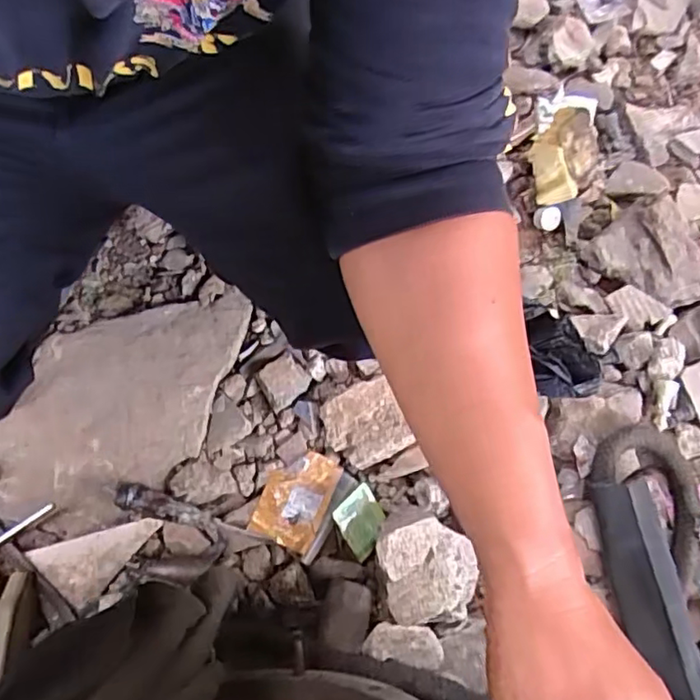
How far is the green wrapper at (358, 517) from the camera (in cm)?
64.1
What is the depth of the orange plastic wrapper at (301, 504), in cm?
66.1
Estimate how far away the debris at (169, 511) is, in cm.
63.7
